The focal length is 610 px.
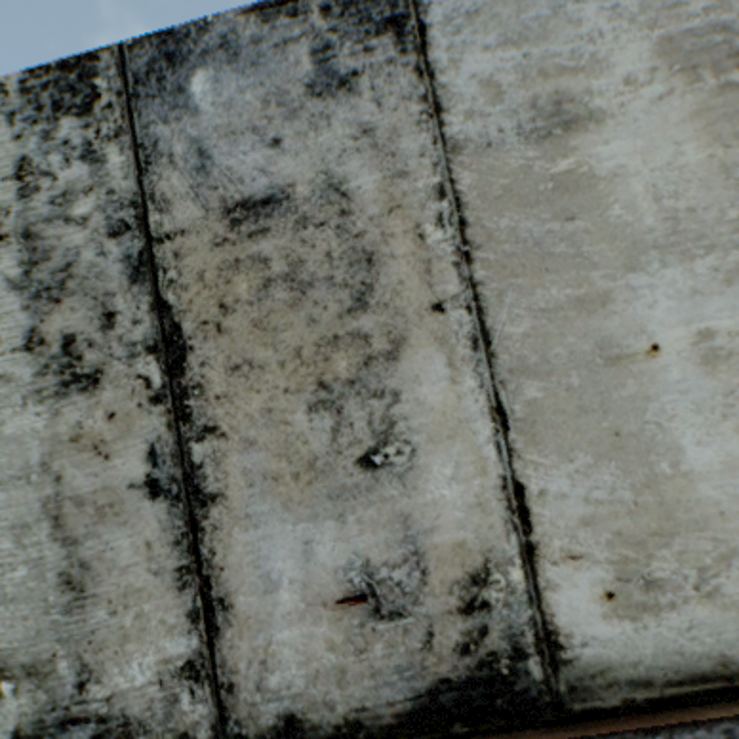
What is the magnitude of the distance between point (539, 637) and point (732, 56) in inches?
87.5

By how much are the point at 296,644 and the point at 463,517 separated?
30.8 inches

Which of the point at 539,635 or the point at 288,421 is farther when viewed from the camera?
the point at 288,421

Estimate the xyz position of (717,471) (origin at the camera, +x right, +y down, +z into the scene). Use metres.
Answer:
(1.21, 0.36, 2.04)

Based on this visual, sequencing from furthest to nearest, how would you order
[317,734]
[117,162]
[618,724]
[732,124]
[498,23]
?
1. [117,162]
2. [498,23]
3. [732,124]
4. [317,734]
5. [618,724]

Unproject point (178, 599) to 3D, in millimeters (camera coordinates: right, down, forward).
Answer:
(-729, 884, 2295)

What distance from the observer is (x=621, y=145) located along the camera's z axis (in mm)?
2307

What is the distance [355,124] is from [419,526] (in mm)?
1586

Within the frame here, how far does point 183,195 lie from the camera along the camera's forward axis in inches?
102

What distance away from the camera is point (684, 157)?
7.41ft

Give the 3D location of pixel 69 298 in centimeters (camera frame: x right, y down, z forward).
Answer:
(-122, -28, 260)

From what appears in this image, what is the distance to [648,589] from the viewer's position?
201cm

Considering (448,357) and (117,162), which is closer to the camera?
(448,357)

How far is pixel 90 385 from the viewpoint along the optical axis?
2517 mm

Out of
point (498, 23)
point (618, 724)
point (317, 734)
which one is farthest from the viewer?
point (498, 23)

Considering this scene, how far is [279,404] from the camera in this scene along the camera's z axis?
2363 mm

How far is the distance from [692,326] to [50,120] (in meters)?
2.72

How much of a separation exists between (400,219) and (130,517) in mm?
1564

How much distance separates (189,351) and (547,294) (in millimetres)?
1400

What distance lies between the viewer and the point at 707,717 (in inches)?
73.8

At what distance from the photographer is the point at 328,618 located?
2182 mm

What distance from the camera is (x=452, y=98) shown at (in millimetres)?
2461

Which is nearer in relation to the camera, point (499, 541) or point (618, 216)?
point (499, 541)
